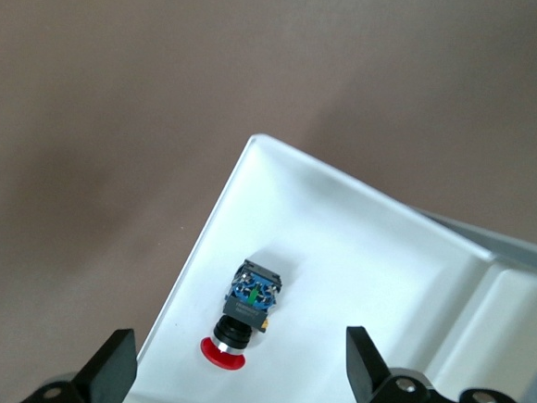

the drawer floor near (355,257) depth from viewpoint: 29.8 centimeters.
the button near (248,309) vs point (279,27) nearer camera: The button near (248,309).
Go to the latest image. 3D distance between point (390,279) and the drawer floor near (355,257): 3.6 centimeters.
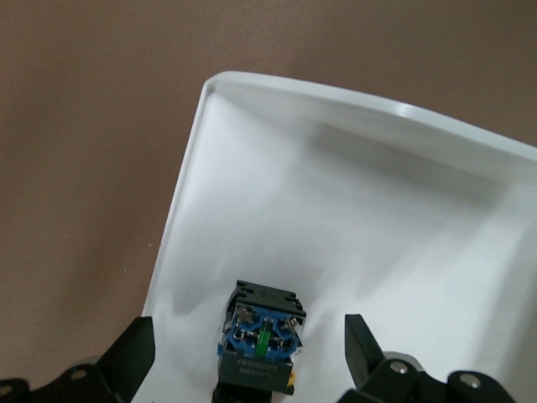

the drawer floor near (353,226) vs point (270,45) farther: Point (270,45).
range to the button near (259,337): 15.0 centimeters.
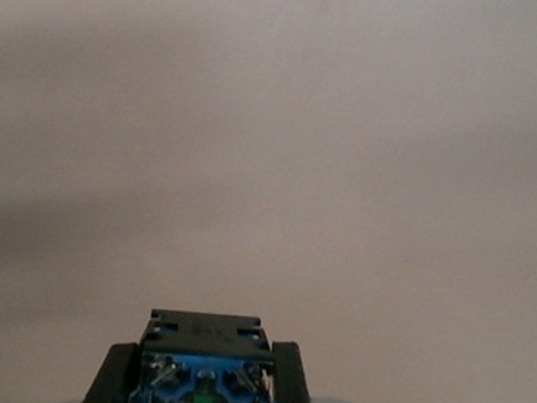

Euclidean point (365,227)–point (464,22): 14.3 centimeters.
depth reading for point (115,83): 32.6 centimeters.
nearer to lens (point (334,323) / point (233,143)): Point (233,143).
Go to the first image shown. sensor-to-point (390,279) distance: 30.1 centimeters.
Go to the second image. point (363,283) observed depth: 18.1 centimeters.
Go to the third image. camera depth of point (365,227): 38.1 centimeters.
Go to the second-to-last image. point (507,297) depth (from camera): 18.9 centimeters.
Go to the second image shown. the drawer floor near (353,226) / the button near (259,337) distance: 7.5 centimeters.
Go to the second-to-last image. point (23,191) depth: 28.4 centimeters.
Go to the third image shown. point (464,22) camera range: 34.3 centimeters.
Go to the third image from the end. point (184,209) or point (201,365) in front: Point (201,365).
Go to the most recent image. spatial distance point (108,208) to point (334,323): 17.5 centimeters.
